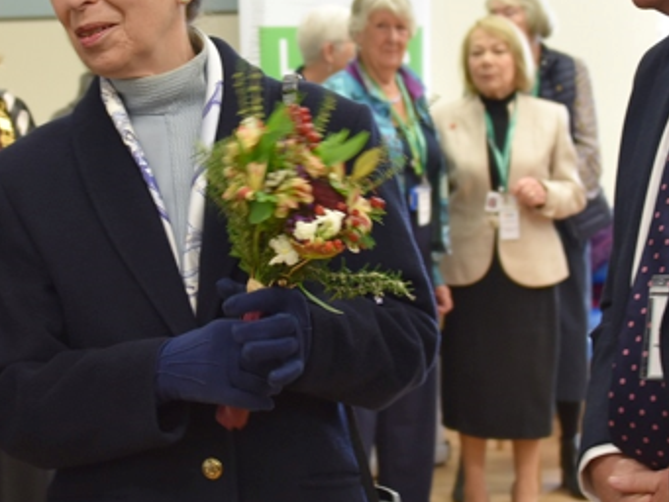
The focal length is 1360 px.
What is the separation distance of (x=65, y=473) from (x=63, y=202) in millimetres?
371

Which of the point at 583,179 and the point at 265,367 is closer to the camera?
the point at 265,367

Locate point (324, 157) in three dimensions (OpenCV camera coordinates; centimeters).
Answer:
(-1, -12, 170)

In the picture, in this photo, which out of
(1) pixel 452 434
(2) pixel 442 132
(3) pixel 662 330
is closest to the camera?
(3) pixel 662 330

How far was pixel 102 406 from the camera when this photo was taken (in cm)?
173

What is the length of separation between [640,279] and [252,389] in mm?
511

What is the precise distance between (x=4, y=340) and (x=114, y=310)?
6.3 inches

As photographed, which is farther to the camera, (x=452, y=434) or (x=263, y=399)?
(x=452, y=434)

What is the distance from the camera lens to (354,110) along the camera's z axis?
1.96m

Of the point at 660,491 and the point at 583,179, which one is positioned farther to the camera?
the point at 583,179

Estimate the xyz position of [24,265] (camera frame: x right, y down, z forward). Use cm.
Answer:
(-43, 2, 187)

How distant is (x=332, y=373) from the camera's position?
1.78 meters

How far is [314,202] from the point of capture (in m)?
1.70

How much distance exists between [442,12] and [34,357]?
6810 millimetres

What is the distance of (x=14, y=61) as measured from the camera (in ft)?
20.1

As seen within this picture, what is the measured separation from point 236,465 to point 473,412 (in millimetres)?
3356

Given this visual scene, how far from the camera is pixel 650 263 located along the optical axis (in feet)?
5.68

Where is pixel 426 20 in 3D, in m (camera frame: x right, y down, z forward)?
(0.46, -1.14, 6.69)

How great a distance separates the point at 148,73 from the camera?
194 centimetres

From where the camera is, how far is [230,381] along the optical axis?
66.9 inches

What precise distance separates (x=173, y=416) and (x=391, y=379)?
301mm

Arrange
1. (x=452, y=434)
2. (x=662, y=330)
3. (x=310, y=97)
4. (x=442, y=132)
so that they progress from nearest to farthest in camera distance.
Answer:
(x=662, y=330)
(x=310, y=97)
(x=442, y=132)
(x=452, y=434)

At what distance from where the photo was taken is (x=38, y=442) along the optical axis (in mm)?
1781
